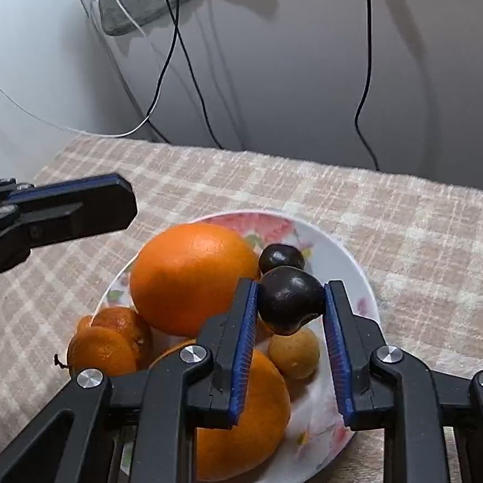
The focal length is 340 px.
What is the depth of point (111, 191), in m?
0.109
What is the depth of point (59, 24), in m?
0.425
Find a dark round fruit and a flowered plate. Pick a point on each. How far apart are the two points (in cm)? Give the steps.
Dark round fruit: pixel (291, 294), depth: about 11.2 cm
Flowered plate: pixel (316, 436), depth: about 12.5 cm
Gap in the image plane: about 7.4 cm
Depth gap = 12.5 - 11.2 = 1.3 cm
Distance = sqrt(gap in the image plane^2 + depth gap^2) = sqrt(7.4^2 + 1.3^2) = 7.5 cm
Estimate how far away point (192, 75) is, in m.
0.490
